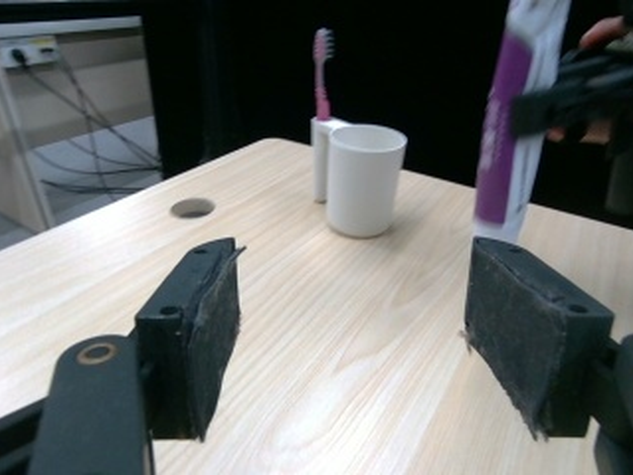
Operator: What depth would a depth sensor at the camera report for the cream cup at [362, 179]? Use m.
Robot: 0.399
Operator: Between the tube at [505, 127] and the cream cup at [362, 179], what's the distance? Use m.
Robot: 0.176
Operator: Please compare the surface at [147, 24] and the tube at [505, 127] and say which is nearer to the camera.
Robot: tube at [505, 127]
